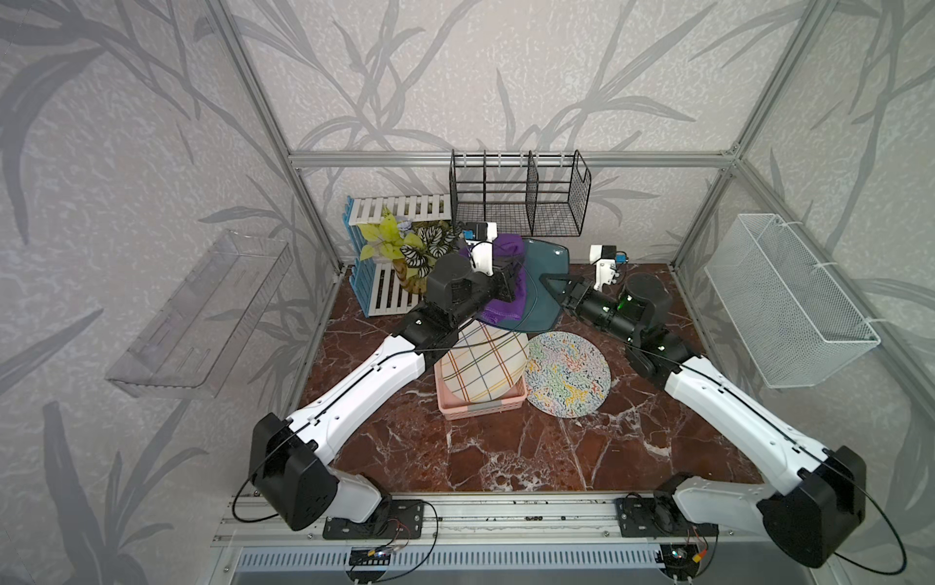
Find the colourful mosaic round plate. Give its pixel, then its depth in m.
(568, 375), 0.959 m
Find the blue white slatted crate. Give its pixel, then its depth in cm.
(373, 283), 115.2 cm
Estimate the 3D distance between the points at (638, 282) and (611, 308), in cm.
7.5
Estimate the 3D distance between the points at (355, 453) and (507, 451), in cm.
35.9
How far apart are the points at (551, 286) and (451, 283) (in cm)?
24.2
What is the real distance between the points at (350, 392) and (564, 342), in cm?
68.3
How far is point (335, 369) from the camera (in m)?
0.980
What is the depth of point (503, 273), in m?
0.600
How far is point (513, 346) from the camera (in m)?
0.946
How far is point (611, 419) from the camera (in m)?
0.889
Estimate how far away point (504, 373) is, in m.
0.899
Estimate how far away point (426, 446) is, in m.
0.850
